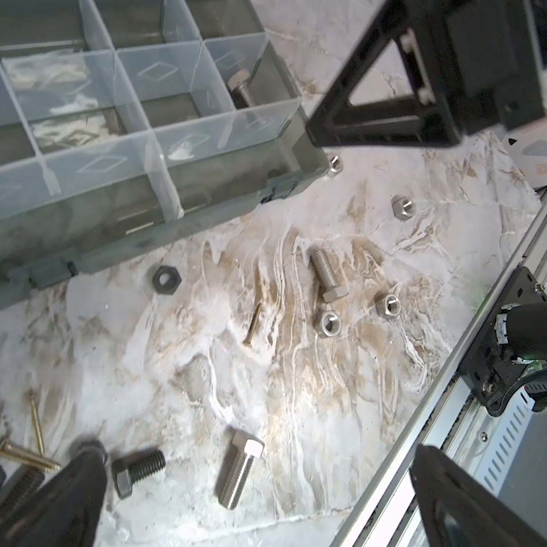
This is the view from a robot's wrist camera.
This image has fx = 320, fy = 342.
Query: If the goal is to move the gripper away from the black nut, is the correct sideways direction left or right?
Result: right
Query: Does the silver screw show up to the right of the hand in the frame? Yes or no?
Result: No
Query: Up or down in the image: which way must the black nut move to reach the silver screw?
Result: down
